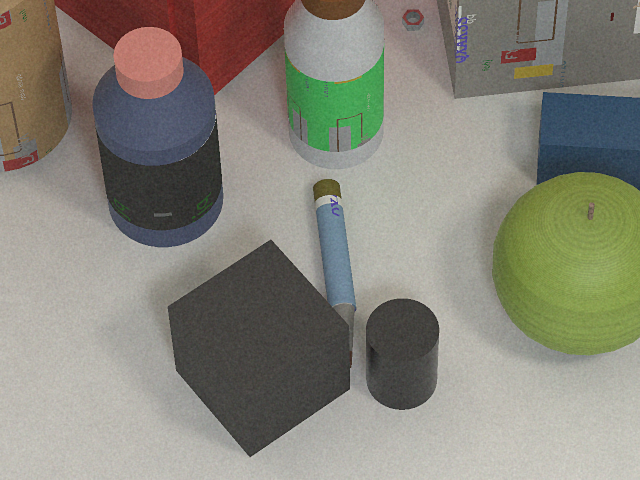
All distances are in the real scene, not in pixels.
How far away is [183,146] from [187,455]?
13.9 cm

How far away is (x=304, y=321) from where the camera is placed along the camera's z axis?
1100mm

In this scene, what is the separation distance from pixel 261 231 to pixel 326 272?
0.044 metres

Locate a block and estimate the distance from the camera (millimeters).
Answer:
(260,347), 1094 millimeters

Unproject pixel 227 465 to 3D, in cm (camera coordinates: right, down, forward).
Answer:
(-4.1, 10.1, 112.7)

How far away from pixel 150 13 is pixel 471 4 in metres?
0.153

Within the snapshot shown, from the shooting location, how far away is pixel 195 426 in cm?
113.8

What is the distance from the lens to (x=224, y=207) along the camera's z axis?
120.2 cm

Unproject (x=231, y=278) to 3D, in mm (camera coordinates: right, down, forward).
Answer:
(-39, 17, 1113)

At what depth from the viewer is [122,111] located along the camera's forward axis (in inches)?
44.04

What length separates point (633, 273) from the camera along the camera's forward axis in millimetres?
1099

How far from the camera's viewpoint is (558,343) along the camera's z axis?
1.119 m

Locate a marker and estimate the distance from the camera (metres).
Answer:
(335, 252), 1.171 metres

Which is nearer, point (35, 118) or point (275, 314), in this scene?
point (275, 314)

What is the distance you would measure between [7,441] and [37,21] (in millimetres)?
190

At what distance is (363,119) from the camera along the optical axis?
3.885 ft

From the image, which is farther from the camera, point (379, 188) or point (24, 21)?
point (379, 188)

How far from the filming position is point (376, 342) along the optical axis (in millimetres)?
1109
